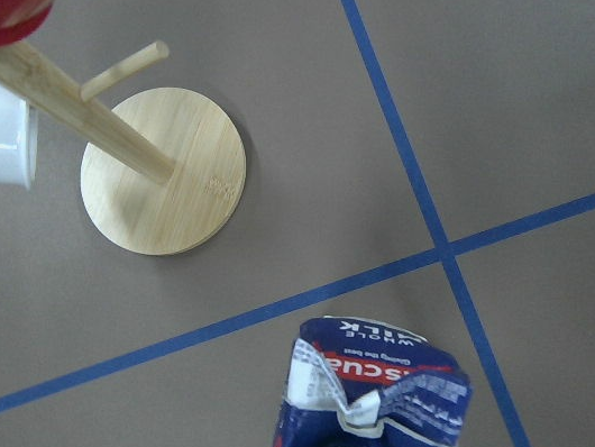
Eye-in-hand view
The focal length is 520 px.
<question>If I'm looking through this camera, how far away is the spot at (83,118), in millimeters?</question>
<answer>263mm</answer>
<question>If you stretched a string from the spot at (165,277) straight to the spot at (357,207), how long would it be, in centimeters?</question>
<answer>14.9cm</answer>
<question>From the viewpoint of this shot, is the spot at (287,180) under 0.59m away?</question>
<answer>yes</answer>
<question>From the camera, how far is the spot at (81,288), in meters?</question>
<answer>0.391m</answer>
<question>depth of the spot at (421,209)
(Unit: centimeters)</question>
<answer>36.8cm</answer>
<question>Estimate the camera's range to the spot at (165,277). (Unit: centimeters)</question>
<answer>38.4cm</answer>
